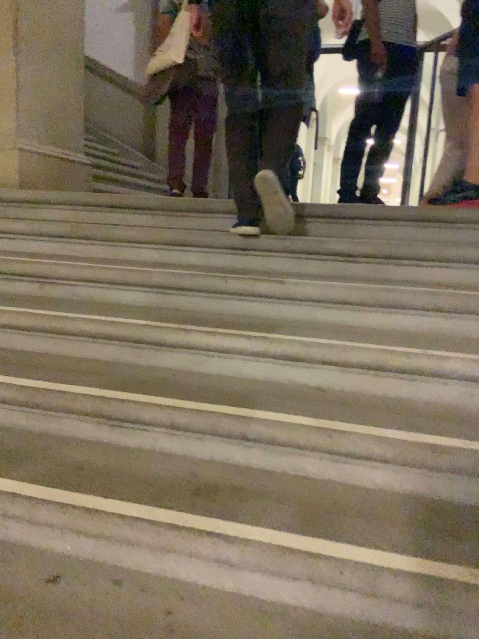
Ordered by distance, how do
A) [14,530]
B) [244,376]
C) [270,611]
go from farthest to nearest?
[244,376], [14,530], [270,611]

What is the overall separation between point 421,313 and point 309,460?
743 millimetres

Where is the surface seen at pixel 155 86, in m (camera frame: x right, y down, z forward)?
(-0.59, -1.63, 3.86)

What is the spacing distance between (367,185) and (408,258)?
151cm

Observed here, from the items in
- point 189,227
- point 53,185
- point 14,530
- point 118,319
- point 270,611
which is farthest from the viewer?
point 53,185

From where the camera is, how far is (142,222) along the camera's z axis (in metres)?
2.74

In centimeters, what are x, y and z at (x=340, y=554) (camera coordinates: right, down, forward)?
(21, 49, 115)

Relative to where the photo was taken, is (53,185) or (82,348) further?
(53,185)

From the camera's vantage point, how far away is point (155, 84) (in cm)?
385

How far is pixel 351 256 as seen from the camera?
231cm

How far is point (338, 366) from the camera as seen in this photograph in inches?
70.3

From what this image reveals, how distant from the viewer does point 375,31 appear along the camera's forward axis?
3.12m

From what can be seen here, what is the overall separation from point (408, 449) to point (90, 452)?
876 millimetres

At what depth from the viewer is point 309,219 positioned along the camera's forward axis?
8.24ft

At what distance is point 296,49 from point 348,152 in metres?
1.37

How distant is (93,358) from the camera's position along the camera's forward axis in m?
1.88

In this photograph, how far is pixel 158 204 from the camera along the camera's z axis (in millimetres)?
2898

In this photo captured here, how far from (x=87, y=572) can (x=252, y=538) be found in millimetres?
402

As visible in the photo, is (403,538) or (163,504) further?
(163,504)

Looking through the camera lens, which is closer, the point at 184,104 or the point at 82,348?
the point at 82,348

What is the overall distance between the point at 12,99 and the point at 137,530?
2.86 m

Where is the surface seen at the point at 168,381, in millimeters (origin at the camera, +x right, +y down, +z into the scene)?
(-228, 201, 1776)

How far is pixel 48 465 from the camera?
1.49 m
